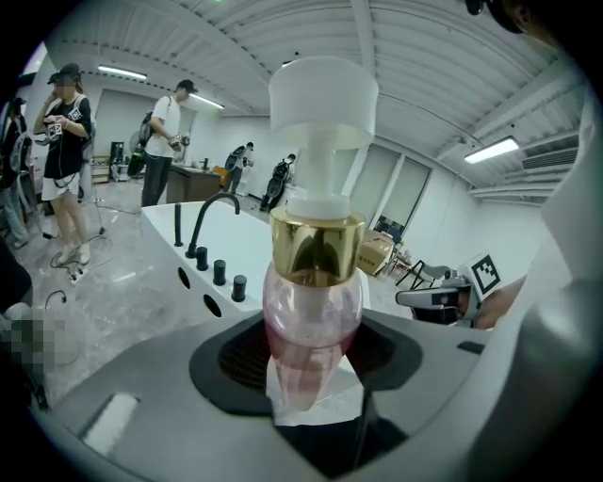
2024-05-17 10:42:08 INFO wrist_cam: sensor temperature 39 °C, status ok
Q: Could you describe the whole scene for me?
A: A wide-angle view shows a pinkish pump bottle with a gold collar and a white top close to the camera, with a white tub and black fixtures behind it. Several people wearing backpacks stand around a bright room with white walls and long ceiling lights. The floor looks covered with clear plastic sheeting, and a cardboard box and a chair are off to the right.
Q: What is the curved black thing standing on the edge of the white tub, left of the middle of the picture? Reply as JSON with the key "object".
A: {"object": "faucet"}
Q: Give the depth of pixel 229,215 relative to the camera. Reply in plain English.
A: Approximately 1.2 meters.
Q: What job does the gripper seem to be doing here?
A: It seems to be holding or handling a pump bottle near a white bathtub.
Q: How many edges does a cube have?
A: A cube has 12 edges.
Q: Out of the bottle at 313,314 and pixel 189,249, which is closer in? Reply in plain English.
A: It's the bottle at 313,314.
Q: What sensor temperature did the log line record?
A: 39 °C
